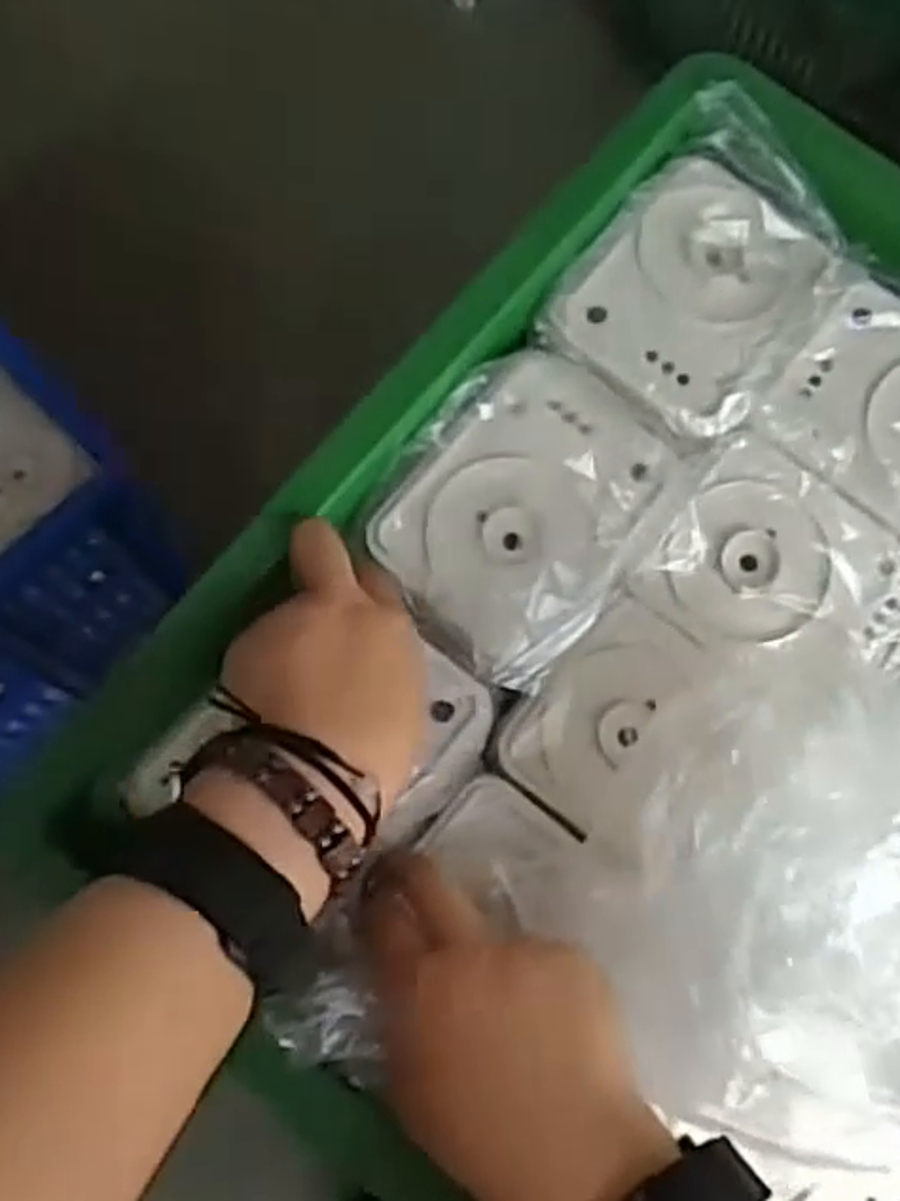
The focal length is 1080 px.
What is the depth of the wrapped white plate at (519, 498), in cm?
47.0
